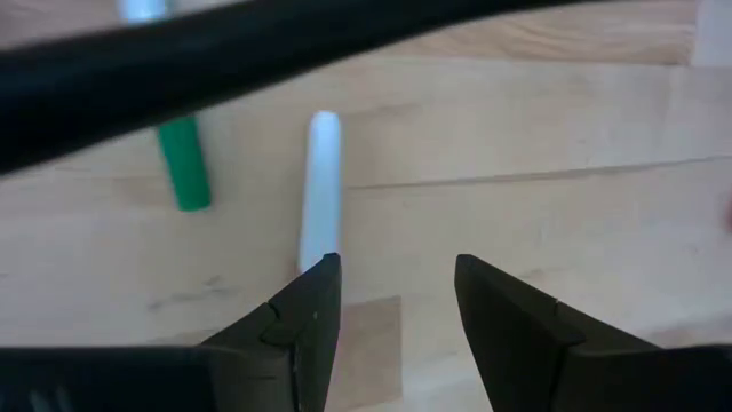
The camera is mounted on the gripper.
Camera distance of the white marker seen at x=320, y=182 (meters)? Around 0.123 m.
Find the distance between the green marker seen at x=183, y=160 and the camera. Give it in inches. Around 4.1 in.
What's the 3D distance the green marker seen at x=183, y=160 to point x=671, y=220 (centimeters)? Around 22.2 cm.
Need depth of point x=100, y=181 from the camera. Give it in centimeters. Around 10.3 cm.
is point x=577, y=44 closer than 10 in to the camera Yes.
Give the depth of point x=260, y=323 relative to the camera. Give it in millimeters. Around 66 mm.
